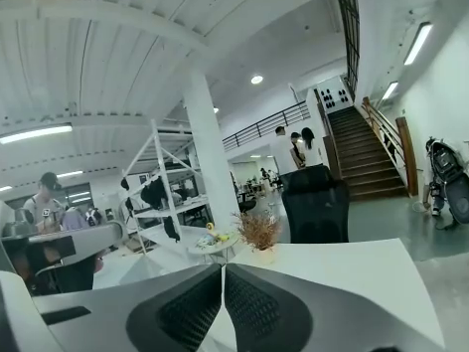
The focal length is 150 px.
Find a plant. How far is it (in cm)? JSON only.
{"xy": [259, 227], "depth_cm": 58.5}
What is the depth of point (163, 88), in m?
1.906
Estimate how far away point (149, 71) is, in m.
1.496
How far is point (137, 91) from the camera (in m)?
1.785
